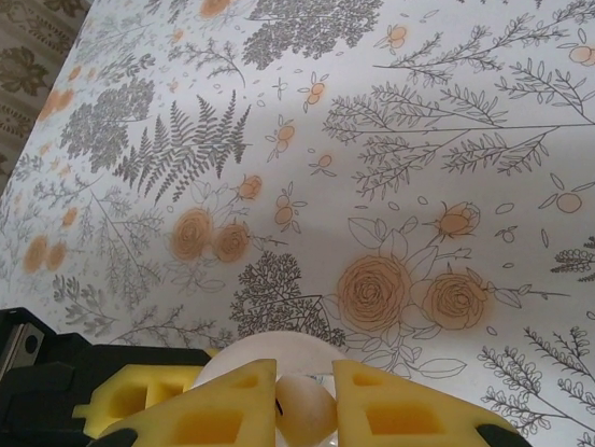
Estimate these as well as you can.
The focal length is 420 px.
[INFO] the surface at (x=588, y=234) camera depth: 6.8 in
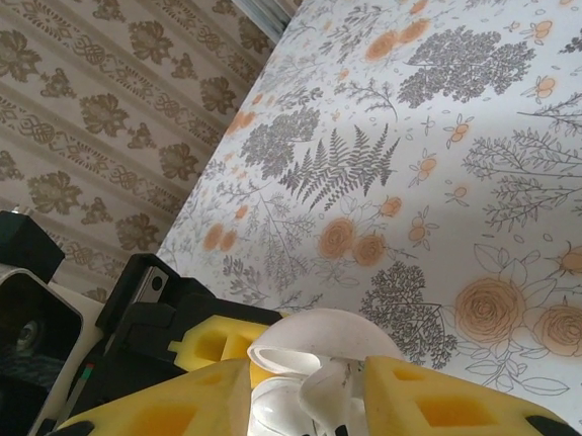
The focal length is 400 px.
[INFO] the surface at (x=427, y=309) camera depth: 10.1 in
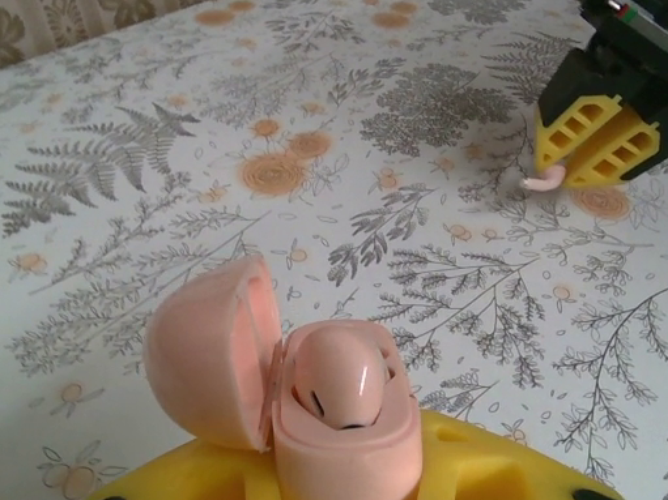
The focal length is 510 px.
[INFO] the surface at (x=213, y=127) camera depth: 15.0 in
